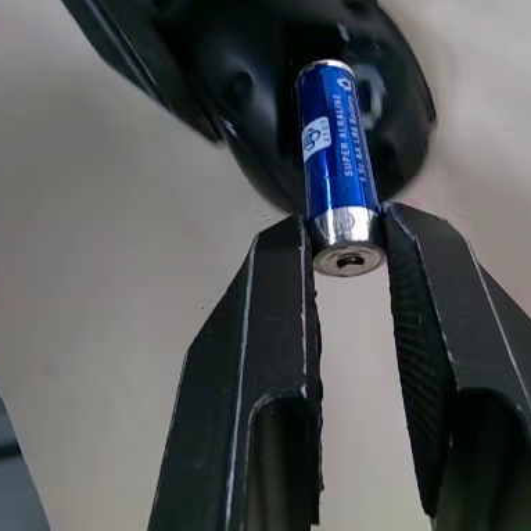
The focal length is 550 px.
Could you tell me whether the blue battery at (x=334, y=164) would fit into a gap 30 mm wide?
yes

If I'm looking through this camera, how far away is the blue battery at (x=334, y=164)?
10.8 cm

